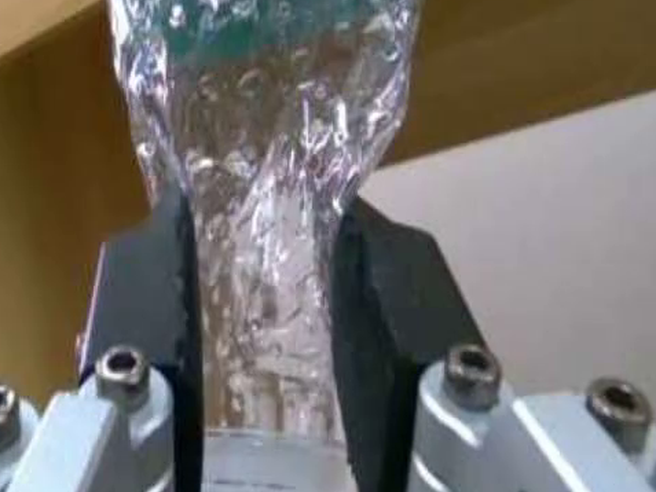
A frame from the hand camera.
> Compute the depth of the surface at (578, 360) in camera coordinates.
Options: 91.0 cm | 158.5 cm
91.0 cm
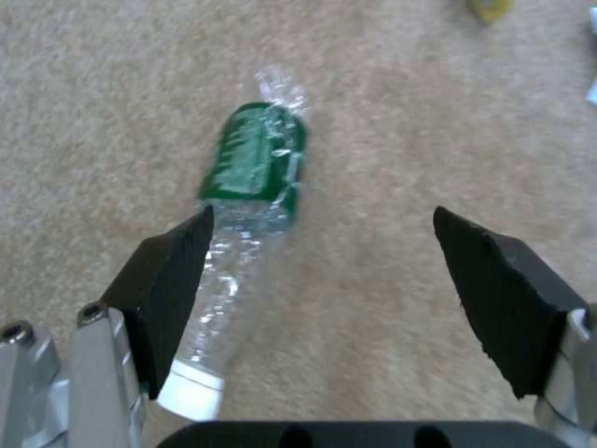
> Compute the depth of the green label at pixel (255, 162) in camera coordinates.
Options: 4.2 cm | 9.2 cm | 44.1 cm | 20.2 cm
20.2 cm
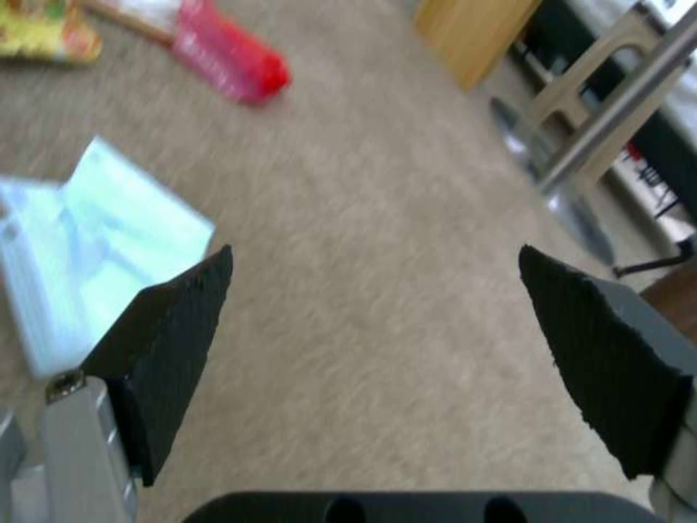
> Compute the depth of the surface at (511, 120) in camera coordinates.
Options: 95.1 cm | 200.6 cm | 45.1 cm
95.1 cm
